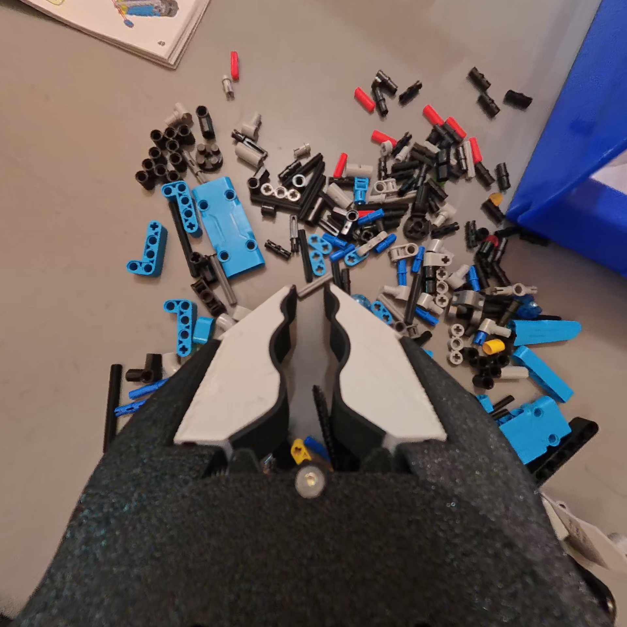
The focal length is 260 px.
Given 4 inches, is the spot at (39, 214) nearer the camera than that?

no

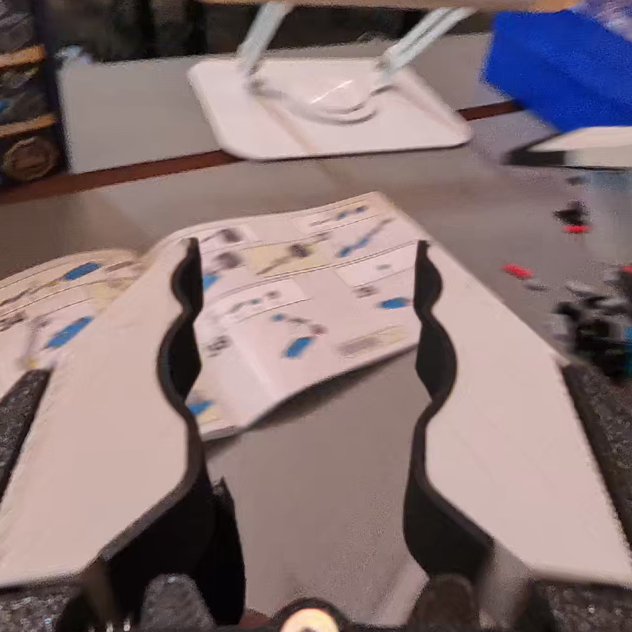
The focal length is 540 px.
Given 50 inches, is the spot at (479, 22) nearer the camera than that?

no

